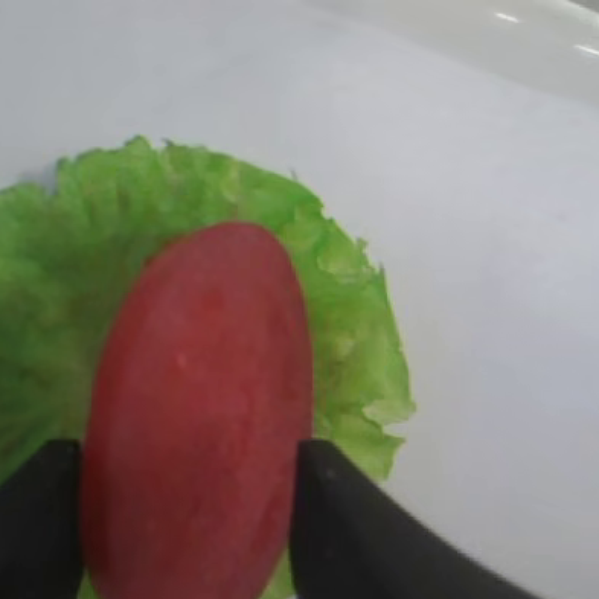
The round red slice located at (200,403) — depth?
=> About 112 mm
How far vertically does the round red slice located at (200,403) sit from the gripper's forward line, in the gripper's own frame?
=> Up 19 mm
